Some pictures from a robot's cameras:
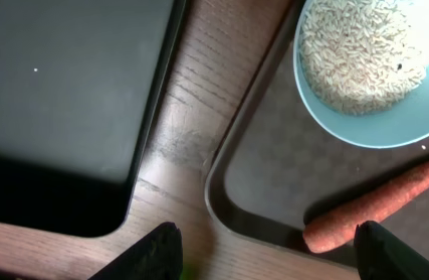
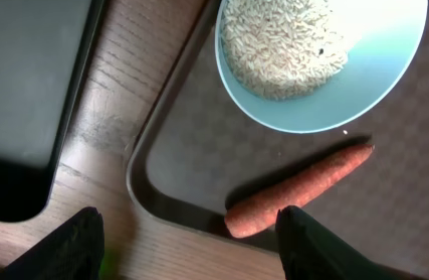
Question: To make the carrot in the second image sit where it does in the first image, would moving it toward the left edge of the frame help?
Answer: no

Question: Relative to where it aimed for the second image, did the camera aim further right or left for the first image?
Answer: left

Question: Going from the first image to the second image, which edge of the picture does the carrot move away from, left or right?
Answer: right

